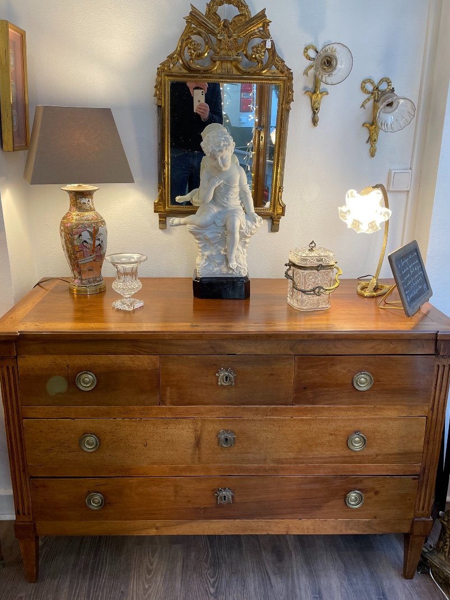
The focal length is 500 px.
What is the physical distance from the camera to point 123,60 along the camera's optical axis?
6.28 feet

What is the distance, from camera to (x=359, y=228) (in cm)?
188

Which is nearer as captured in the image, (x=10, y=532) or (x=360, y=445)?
(x=360, y=445)

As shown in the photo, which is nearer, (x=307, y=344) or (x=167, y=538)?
(x=307, y=344)

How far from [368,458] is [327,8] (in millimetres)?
1664

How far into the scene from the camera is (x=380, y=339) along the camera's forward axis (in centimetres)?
161

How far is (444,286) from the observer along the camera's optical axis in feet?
6.96

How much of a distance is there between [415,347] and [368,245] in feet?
2.21

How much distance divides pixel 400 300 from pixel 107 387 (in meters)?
1.10

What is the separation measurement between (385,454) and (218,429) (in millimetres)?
580

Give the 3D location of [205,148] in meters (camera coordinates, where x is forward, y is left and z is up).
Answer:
(1.69, 0.06, 0.51)

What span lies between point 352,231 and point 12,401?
1487 mm

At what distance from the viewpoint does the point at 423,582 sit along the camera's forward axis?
1860 millimetres

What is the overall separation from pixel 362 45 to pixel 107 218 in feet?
3.97

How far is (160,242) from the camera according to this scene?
2.12 m

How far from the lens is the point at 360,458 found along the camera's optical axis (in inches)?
68.0

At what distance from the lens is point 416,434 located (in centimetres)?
171

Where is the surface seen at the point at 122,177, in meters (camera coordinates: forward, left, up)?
(1.73, 0.36, 0.42)

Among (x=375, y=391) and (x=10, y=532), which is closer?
(x=375, y=391)

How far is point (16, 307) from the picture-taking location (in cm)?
172

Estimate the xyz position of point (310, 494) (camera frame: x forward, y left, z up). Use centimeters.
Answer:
(175, -30, -68)
